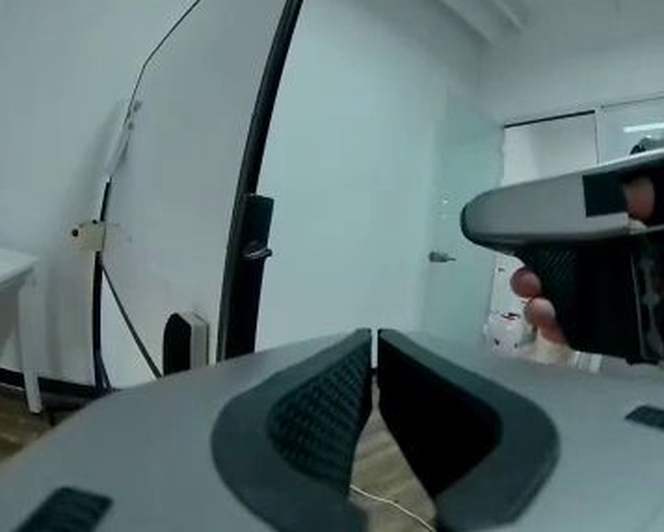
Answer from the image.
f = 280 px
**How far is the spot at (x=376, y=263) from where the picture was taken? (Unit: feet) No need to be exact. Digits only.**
7

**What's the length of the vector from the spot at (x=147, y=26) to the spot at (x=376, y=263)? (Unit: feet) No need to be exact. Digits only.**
7

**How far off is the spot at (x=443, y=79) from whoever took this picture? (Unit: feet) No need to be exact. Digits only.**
6

